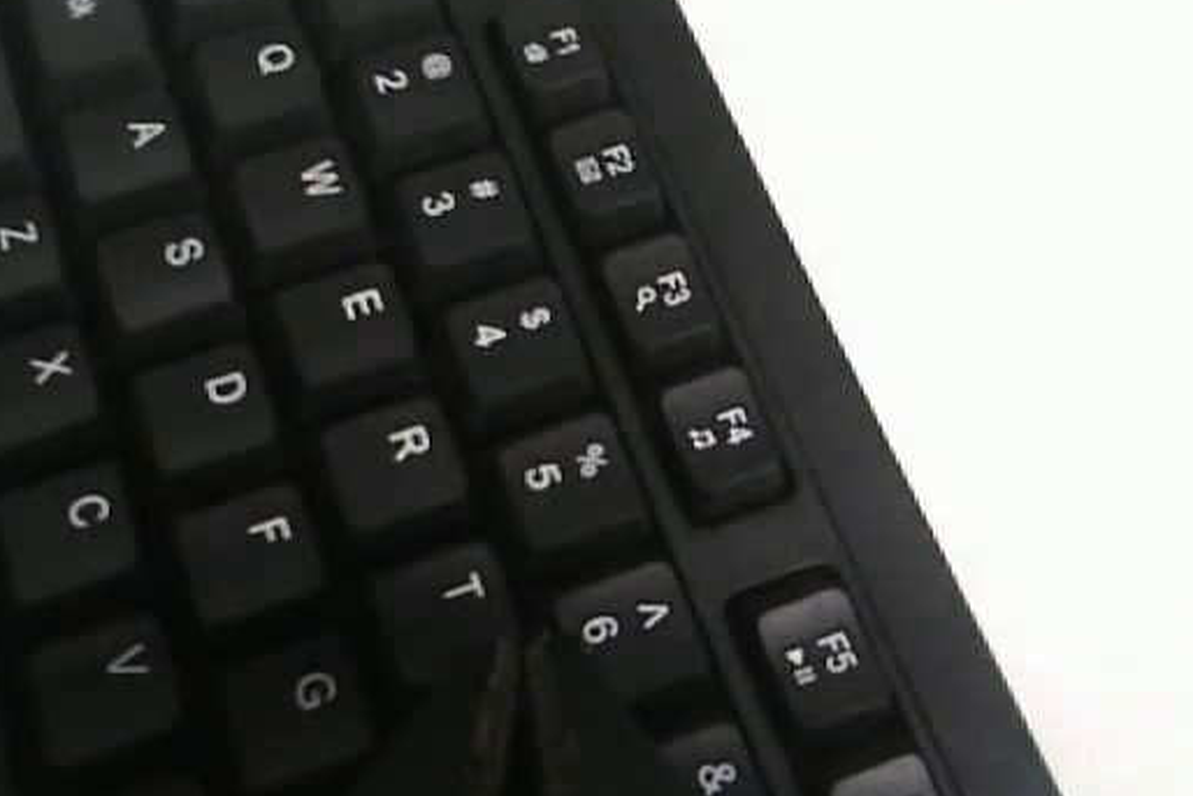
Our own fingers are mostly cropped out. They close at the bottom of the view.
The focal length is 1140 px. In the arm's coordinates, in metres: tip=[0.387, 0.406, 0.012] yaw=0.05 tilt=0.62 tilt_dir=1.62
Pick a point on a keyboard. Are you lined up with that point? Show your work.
Keyboard: pixel (184, 254)
Going straight down, the gripper lands at: (518, 780)
Offset right in the picture ≈ -0.042 m
Offset up in the picture ≈ 0.062 m
Picture right, in the arm's axes = (cos(yaw), sin(yaw)) = (cos(0.05), sin(0.05)) = (0.999, 0.050)
Picture up, in the arm's axes = (-sin(yaw), cos(yaw)) = (-0.050, 0.999)
Move = offset right × picture right + offset up × picture up = -0.042 × (0.999, 0.050) + 0.062 × (-0.050, 0.999) = (-0.045, 0.060) m
New position = tip + move = (0.387, 0.406) + (-0.045, 0.060) = (0.342, 0.466) m
Length of the move = √((-0.045)² + 0.060²) = 0.075 m
Lined up (within 0.02 m)? 0.075 ≥ 0.02, so no
